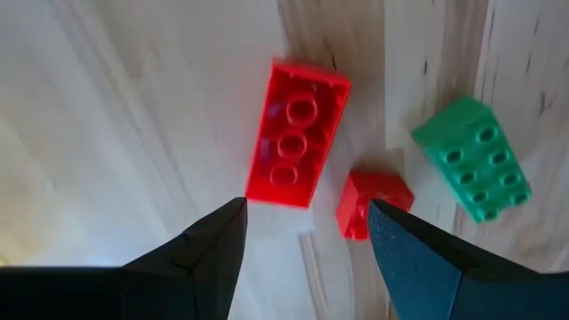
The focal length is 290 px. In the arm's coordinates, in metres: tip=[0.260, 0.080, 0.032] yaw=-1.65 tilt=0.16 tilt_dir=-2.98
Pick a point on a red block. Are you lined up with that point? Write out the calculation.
Red block: at (297, 133)
Going straight down, the gripper lands at: (306, 176)
Offset right in the image ~ -0.005 m
Offset up in the image ~ 0.022 m
Image right, in the arm's axes = (cos(yaw), sin(yaw)) = (cos(-1.65), sin(-1.65)) = (-0.079, -0.997)
Image up, in the arm's axes = (-sin(yaw), cos(yaw)) = (0.997, -0.079)
Move = offset right * image right + offset up * image up = -0.005 * (-0.079, -0.997) + 0.022 * (0.997, -0.079) = (0.022, 0.003) m
Goal = tip + move = (0.260, 0.080) + (0.022, 0.003) = (0.282, 0.083) m
Distance to move = sqrt(0.022**2 + 0.003**2) = 0.022 m
Lined up (within 0.02 m)? 0.022 >= 0.02, so no
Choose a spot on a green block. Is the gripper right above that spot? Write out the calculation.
Green block: at (473, 156)
Going straight down, the gripper lands at: (306, 176)
Offset right in the image ~ 0.078 m
Offset up in the image ~ 0.008 m
Image right, in the arm's axes = (cos(yaw), sin(yaw)) = (cos(-1.65), sin(-1.65)) = (-0.079, -0.997)
Image up, in the arm's axes = (-sin(yaw), cos(yaw)) = (0.997, -0.079)
Move = offset right * image right + offset up * image up = 0.078 * (-0.079, -0.997) + 0.008 * (0.997, -0.079) = (0.002, -0.078) m
Goal = tip + move = (0.260, 0.080) + (0.002, -0.078) = (0.262, 0.002) m
Distance to move = sqrt(0.002**2 + (-0.078)**2) = 0.078 m
Lined up (within 0.02 m)? 0.078 >= 0.02, so no
